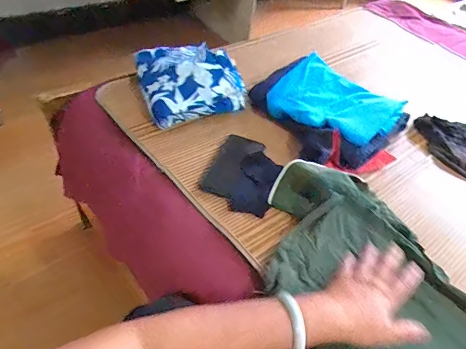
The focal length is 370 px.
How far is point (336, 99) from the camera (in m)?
0.805
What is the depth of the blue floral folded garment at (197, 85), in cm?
81.5
